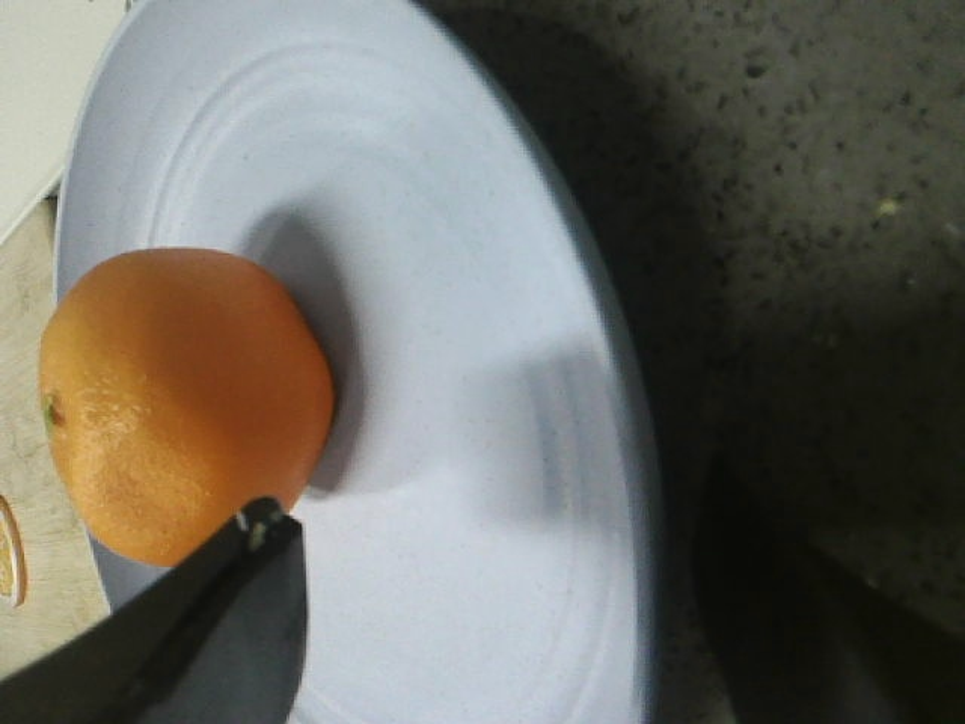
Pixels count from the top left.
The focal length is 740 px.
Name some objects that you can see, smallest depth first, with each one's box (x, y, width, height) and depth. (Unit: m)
- orange fruit: [39, 249, 294, 317]; 0.152 m
- white plate: [56, 0, 603, 724]; 0.163 m

